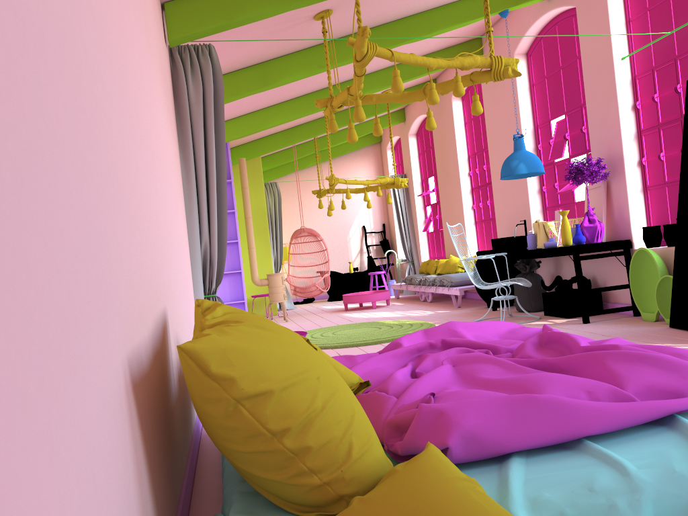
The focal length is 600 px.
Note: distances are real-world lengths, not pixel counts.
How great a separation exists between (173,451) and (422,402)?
3.02 feet

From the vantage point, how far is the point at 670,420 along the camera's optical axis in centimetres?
207

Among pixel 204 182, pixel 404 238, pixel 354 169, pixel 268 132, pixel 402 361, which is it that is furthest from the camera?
pixel 354 169

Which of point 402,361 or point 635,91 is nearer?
point 402,361

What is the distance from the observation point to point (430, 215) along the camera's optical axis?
13.1 metres

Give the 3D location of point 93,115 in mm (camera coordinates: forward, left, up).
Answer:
(1353, 568, 340)

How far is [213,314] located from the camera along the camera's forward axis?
201cm

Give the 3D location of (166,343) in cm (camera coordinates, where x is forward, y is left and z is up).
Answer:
(231, 69, -30)

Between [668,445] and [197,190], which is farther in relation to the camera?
[197,190]

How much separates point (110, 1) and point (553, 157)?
6988 millimetres

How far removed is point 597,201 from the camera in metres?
6.69

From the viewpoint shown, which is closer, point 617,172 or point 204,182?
point 204,182

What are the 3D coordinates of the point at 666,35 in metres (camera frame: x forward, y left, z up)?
(5.69, -3.08, 2.19)

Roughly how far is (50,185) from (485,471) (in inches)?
58.4

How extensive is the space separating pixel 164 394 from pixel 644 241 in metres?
5.54

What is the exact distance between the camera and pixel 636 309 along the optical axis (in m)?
6.25

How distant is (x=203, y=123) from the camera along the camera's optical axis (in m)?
4.67

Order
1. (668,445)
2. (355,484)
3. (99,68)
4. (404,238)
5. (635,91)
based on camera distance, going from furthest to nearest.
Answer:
(404,238) → (635,91) → (668,445) → (355,484) → (99,68)

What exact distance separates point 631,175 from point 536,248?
1.44 metres

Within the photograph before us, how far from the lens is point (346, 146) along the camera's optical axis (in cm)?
1496

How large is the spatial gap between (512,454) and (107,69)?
1.67 meters

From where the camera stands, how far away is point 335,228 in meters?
15.1

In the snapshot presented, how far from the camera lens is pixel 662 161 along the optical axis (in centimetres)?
604
